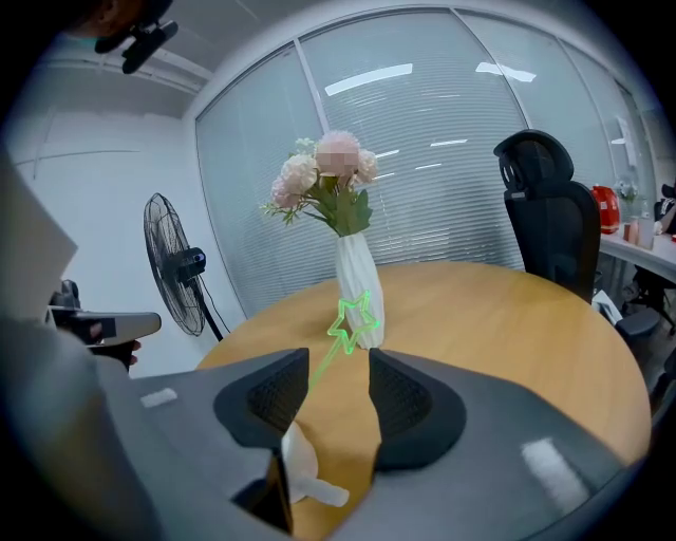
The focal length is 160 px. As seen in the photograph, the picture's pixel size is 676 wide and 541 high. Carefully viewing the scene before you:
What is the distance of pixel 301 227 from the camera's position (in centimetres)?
88.7

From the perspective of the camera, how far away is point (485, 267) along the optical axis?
18.09 inches

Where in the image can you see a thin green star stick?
(340, 333)

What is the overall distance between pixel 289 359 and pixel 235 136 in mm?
1425

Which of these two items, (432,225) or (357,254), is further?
(432,225)

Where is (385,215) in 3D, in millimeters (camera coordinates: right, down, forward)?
(231, -266, 738)

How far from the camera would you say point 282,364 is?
83 millimetres

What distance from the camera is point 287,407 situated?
0.08m

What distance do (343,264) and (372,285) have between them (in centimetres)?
5.5

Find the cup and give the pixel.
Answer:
[301, 470]

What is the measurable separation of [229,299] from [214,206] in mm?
779

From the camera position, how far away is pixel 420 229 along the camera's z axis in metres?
0.71

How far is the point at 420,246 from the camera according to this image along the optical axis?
731 millimetres

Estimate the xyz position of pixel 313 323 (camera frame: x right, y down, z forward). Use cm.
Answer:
(-6.6, 14.7, 42.0)

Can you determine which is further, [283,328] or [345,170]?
[283,328]

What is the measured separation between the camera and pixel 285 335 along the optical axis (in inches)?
15.40

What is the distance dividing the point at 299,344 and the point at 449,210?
0.82 m

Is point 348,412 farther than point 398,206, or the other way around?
point 398,206

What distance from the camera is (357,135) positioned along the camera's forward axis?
65.0cm
